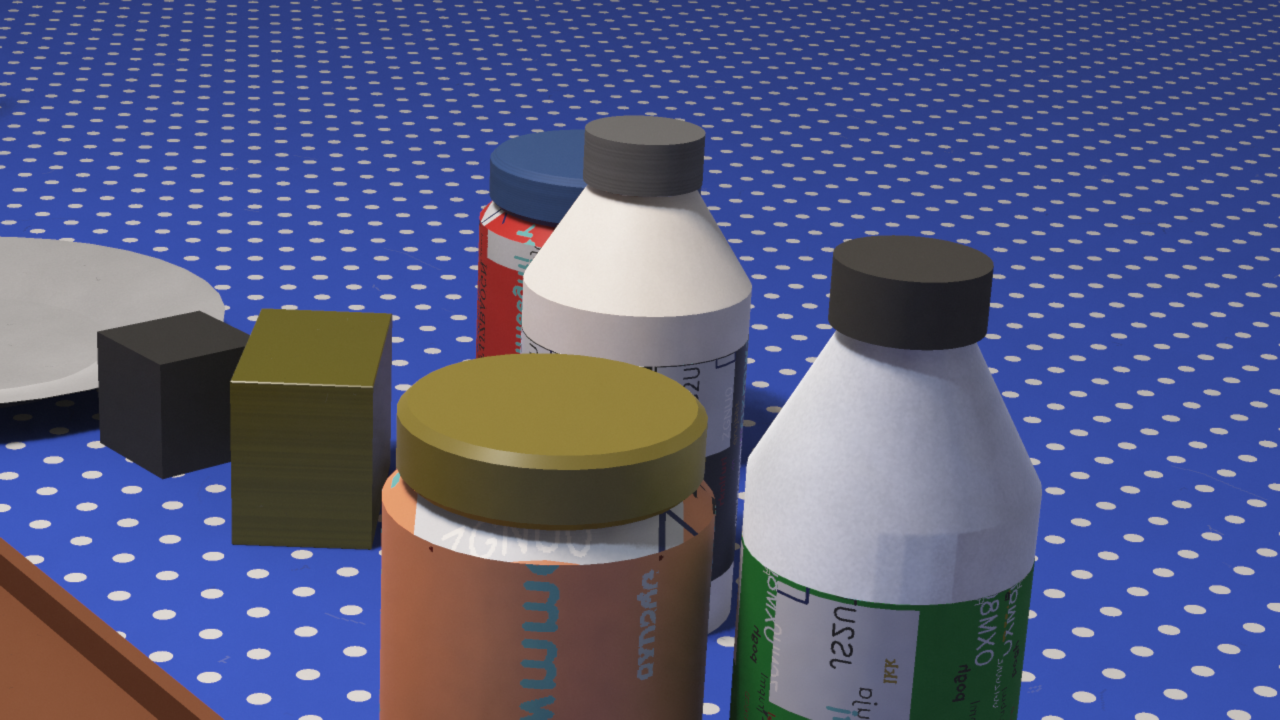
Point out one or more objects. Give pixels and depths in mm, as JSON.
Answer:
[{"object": "cube", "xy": [168, 391], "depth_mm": 685}, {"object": "block", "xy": [311, 429], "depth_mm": 640}]

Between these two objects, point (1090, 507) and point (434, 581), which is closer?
point (434, 581)

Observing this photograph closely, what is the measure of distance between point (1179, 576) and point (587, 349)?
19.4 centimetres

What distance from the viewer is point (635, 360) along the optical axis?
0.577 metres

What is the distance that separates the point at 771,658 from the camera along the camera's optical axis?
0.450 m

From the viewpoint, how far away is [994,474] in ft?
1.435

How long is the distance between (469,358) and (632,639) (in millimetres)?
366

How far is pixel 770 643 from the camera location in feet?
1.475

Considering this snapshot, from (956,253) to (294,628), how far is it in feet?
0.769

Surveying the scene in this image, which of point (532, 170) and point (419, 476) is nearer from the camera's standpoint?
point (419, 476)

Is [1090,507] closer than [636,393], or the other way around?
[636,393]

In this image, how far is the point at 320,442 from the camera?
25.26 inches

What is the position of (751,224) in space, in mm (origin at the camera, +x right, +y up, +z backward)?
(46, 56, -978)

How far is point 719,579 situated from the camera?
2.006 feet

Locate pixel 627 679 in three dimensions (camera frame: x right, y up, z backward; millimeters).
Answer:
(-2, -61, -451)

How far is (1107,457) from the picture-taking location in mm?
746

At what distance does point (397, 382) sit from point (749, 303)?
0.702ft

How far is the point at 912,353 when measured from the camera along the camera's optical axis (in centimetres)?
43.4
